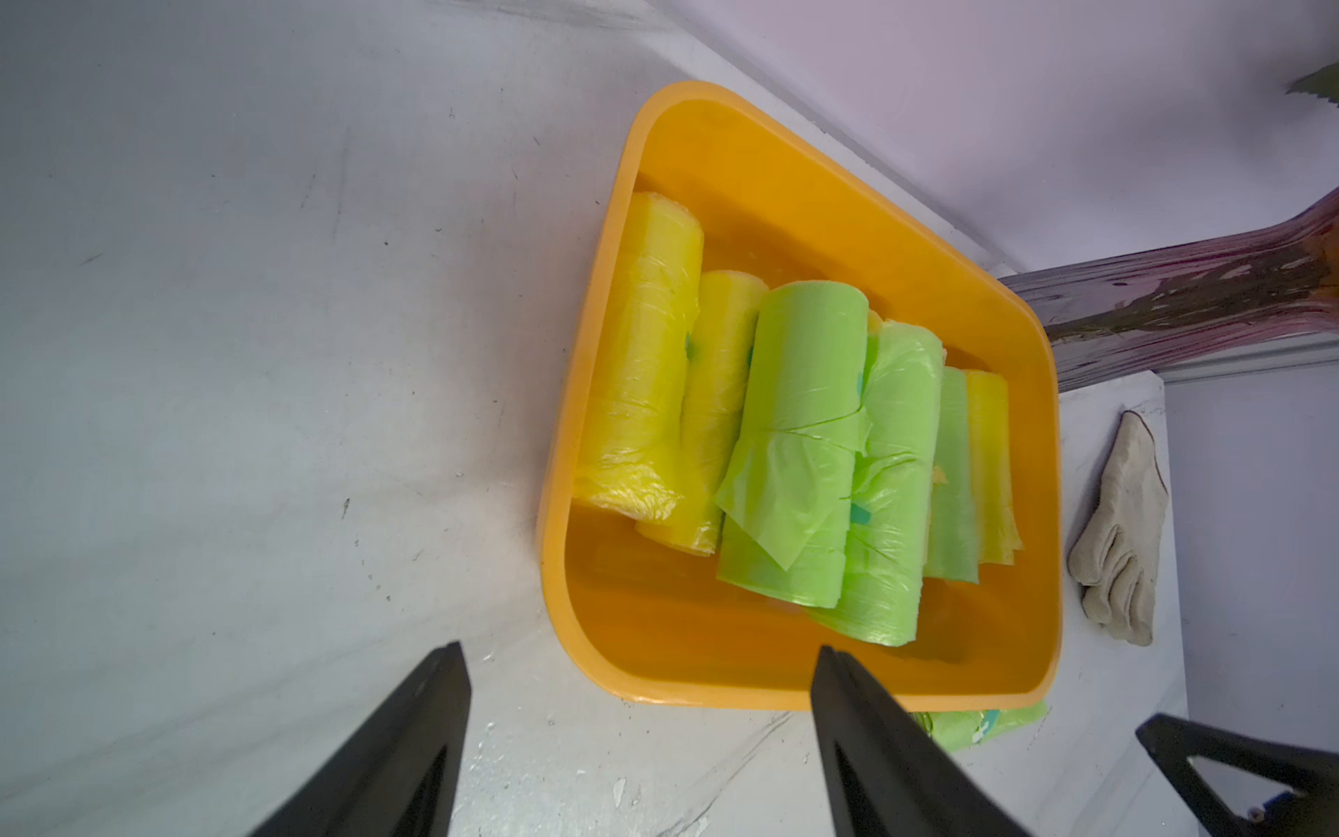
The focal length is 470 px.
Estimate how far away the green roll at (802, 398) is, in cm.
18.4
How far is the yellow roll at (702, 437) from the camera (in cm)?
21.4
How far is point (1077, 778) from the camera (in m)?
0.424
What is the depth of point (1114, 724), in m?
0.469
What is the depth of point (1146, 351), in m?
0.334
